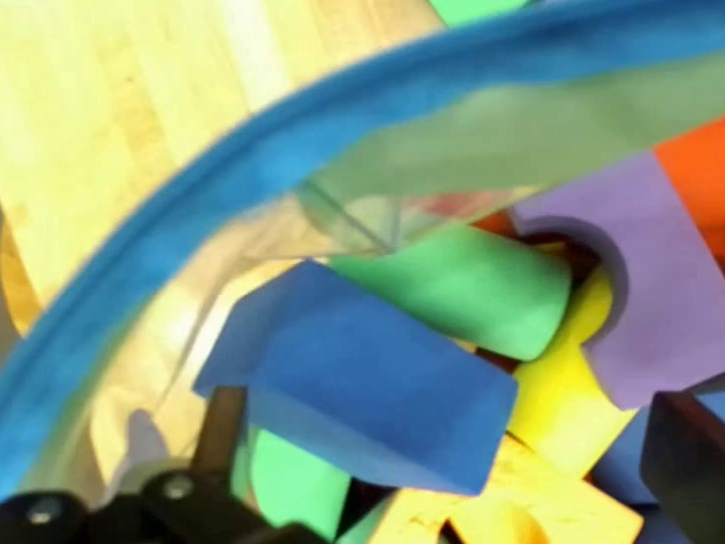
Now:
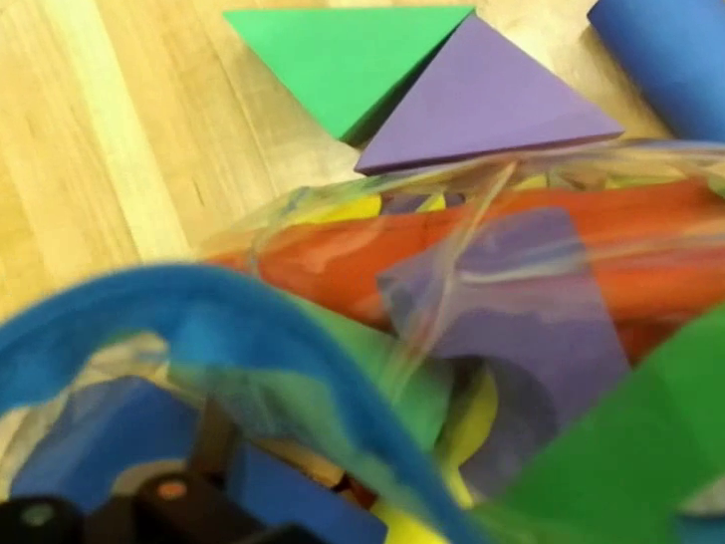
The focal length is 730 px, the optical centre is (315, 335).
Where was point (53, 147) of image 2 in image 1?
[186, 51]
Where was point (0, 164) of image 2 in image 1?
[135, 66]
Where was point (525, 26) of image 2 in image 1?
out of view
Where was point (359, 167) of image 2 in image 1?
hidden
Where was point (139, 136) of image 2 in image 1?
[271, 40]
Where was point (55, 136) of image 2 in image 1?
[189, 39]
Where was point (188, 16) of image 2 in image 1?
out of view
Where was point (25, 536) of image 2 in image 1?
on the gripper
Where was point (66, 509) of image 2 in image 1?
on the gripper
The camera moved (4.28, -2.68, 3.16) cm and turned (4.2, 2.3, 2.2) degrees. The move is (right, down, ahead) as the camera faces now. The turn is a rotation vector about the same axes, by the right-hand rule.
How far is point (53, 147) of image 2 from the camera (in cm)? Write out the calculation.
In image 1: (186, 51)
Lens distortion: small
With the camera's turn undone = (186, 51) rotated by (-4.2, -2.3, -2.2) degrees = (150, 115)
Disparity in x = 150 − 53 = 97 px
Pixels from centre = 150 − 315 = -165 px
Depth = (focal length × move right − pixels from centre × move ahead) ÷ disparity = (730 × 4.28 − (-165) × 3.16) ÷ 97 = (3124.4 − (-521.4)) ÷ 97 = 3645.8 ÷ 97 = 37.6 cm
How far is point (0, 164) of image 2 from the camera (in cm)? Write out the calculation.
In image 1: (135, 66)
Lens distortion: small
With the camera's turn undone = (135, 66) rotated by (-4.2, -2.3, -2.2) degrees = (99, 130)
Disparity in x = 99 − 0 = 99 px
Pixels from centre = 99 − 315 = -216 px
Depth = (focal length × move right − pixels from centre × move ahead) ÷ disparity = (730 × 4.28 − (-216) × 3.16) ÷ 99 = (3124.4 − (-682.56)) ÷ 99 = 3806.96 ÷ 99 = 38.5 cm
